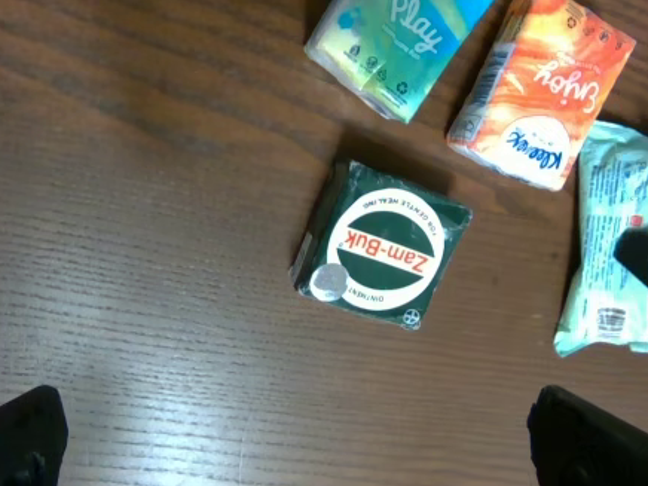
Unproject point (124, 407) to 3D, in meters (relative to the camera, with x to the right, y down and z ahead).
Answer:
(-0.095, 0.078, 0.221)

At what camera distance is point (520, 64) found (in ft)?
0.680

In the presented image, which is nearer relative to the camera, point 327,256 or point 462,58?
point 327,256

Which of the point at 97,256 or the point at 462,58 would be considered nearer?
the point at 97,256

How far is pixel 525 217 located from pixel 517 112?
7.0cm

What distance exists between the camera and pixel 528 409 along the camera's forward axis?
0.294 metres

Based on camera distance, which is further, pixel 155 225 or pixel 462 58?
pixel 462 58

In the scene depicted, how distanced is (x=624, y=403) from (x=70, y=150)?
1.145ft

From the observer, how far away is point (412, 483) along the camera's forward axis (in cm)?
28.1

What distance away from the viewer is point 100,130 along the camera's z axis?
0.626 feet

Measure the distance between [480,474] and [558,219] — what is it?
0.519ft

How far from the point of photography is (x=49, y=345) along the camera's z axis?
0.204m

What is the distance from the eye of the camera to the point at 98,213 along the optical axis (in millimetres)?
198

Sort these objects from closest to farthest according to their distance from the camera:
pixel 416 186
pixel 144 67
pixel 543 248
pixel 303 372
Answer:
pixel 144 67
pixel 416 186
pixel 303 372
pixel 543 248

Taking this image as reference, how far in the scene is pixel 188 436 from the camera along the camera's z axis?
0.234 metres

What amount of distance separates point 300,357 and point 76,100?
0.154 metres

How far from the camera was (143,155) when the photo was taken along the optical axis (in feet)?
0.650

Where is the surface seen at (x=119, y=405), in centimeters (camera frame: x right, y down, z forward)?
(-9.6, 7.6, 22.0)

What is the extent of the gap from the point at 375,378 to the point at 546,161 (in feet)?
0.441

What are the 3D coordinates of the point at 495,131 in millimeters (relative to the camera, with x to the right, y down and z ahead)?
(73, -48, 211)

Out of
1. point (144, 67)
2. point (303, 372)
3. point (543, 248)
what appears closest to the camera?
point (144, 67)

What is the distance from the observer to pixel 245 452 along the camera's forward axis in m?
0.245
